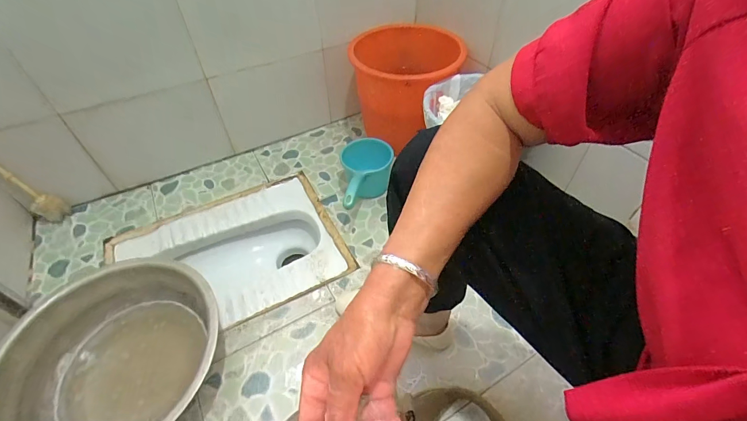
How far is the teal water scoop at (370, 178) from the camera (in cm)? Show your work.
Edges: (352, 141), (351, 208)
True size ≈ 17.3 cm
Apparent size = √((352 - 351)² + (208 - 141)²) = 67 px
Focal length ≈ 350 px
Distance = focal length × true size / apparent size = 350 × 17.3 / 67 = 90.4 cm
